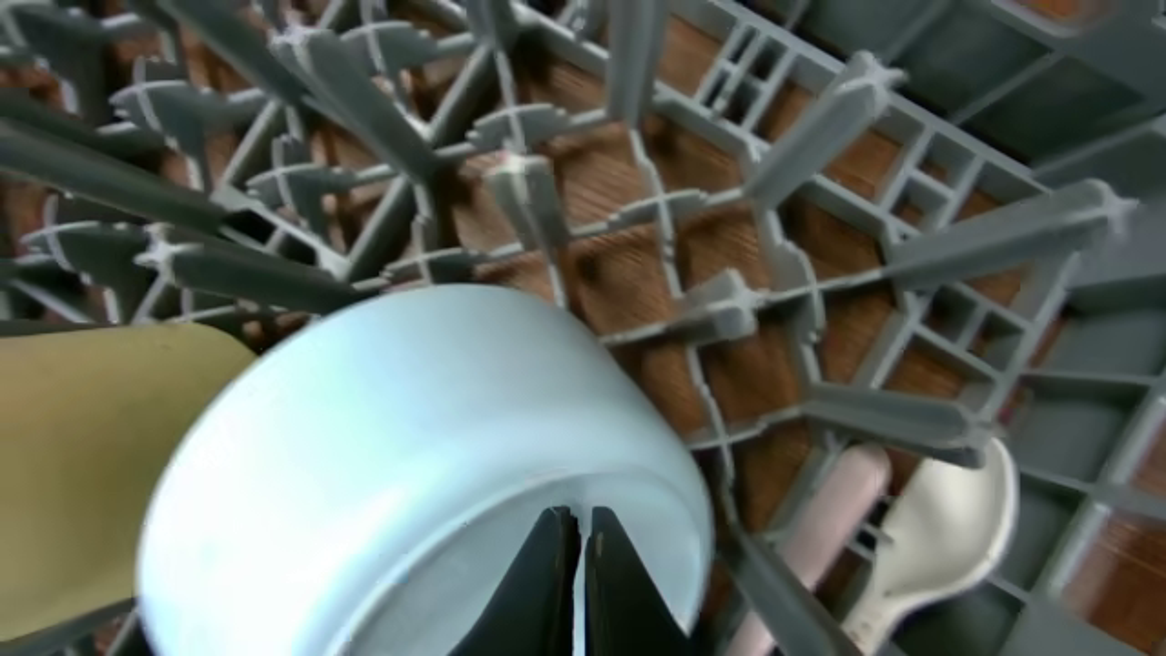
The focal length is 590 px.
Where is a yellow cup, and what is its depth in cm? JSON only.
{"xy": [82, 438], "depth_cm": 11.9}
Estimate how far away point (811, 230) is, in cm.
20.3
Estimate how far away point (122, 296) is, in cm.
20.0
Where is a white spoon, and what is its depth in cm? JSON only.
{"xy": [933, 529], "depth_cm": 14.9}
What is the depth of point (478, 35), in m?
0.19
